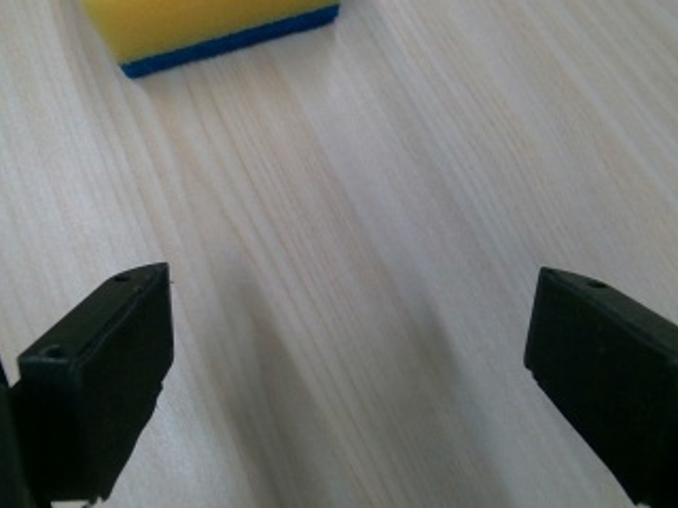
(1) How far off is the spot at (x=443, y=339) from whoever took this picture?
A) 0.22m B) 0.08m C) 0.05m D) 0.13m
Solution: D
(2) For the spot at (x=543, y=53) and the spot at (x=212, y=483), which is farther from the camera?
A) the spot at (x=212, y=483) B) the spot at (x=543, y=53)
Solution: B
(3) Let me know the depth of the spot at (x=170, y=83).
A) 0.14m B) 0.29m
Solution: A
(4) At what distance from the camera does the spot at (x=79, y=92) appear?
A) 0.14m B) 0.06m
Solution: A
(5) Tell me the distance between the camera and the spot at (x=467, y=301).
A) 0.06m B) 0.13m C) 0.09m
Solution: B
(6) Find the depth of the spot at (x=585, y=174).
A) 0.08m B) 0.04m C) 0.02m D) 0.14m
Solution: D
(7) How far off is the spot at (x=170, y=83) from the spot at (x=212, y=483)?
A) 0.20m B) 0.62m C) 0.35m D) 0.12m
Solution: D
